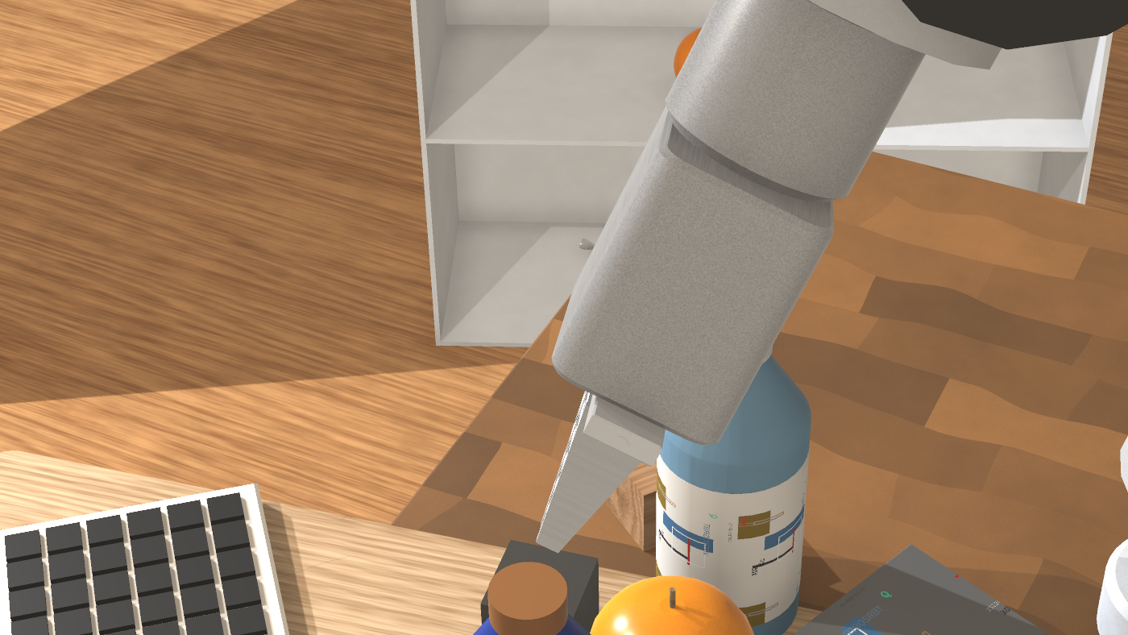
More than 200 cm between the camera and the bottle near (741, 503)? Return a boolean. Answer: False
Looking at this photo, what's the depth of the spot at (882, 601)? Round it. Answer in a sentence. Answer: Looking through the camera, the spot at (882, 601) is about 96 cm away.
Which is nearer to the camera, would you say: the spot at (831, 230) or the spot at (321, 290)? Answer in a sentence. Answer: Between the spot at (831, 230) and the spot at (321, 290), the one more in the foreground is the spot at (831, 230).
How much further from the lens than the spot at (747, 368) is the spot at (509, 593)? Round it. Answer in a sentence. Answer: In this image, the spot at (509, 593) is behind the spot at (747, 368) by roughly 28 cm.
